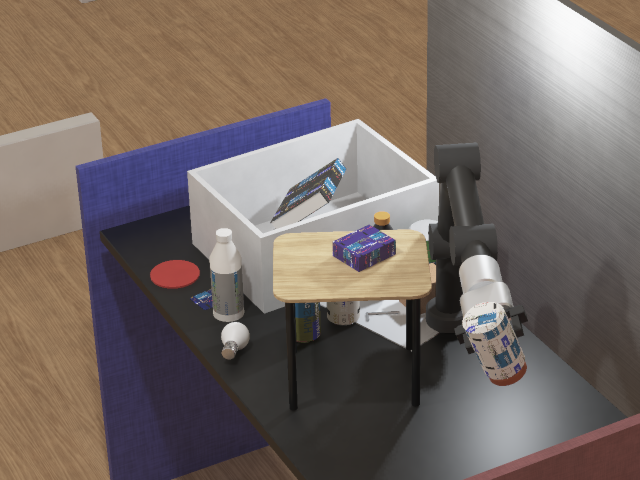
Input: How far into the scene is the bulb at (234, 339), counting from the camera in meters? Return JSON.
Output: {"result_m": 3.30}
Input: Is distance camera to the coaster at (174, 274) smaller than 1.7 m? Return JSON.
Output: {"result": false}
Input: Which is closer: the jar at (495, 343), pixel (489, 206)? Return JSON.
Output: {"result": "jar at (495, 343)"}
Input: Guess how far pixel (96, 137) is from the lens. Answer in meters. Return JSON.
Output: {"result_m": 5.05}
